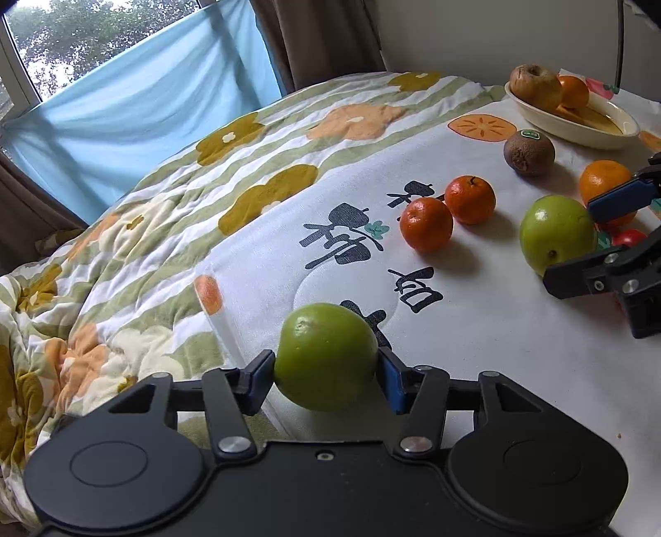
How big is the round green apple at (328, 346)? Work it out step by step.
True size ≈ 4.9 cm
Edge pixels: (316, 410), (336, 305)
Size in pixels = √((336 − 316)² + (410 − 305)²) = 107 px
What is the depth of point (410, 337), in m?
0.171
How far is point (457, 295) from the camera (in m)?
0.179
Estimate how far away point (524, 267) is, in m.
0.175
